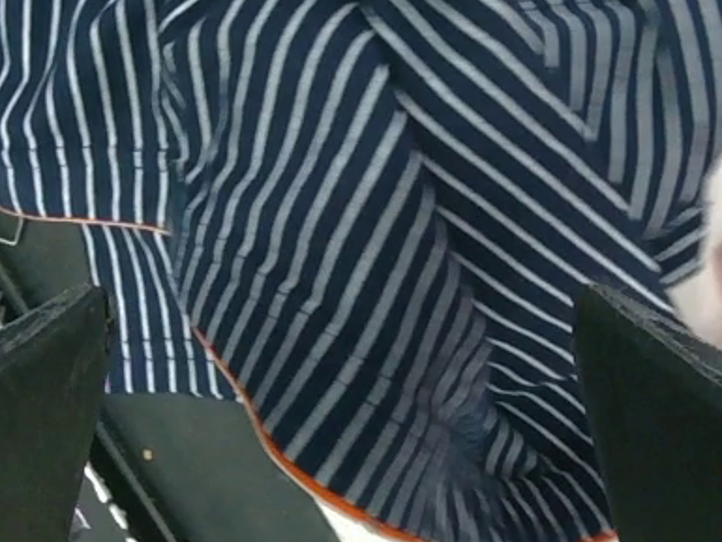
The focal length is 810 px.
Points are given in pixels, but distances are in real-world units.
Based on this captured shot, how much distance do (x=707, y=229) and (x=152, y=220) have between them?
0.486 feet

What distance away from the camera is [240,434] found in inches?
8.86

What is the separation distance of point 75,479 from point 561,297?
4.32 inches

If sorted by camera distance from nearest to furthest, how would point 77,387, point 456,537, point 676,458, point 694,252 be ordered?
point 676,458, point 77,387, point 456,537, point 694,252

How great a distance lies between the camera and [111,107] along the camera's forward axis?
18.8 centimetres

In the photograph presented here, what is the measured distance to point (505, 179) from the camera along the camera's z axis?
16.9cm

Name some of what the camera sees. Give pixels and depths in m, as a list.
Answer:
- navy striped underwear (379,113): 0.158 m

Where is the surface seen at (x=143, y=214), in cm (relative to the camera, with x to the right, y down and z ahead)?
(-5.4, -1.4, 20.0)

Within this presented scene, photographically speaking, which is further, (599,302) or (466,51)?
(466,51)

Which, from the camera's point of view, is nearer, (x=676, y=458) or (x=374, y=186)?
(x=676, y=458)

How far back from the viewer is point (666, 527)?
0.109 metres

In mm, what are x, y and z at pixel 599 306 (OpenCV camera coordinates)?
(39, 6, 135)

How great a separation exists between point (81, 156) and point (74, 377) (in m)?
0.083

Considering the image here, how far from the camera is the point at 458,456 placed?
18.8cm

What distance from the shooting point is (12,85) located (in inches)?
7.50

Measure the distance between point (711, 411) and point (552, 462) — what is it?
0.133 metres

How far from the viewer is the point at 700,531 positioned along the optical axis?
99 mm

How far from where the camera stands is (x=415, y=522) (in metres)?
0.168
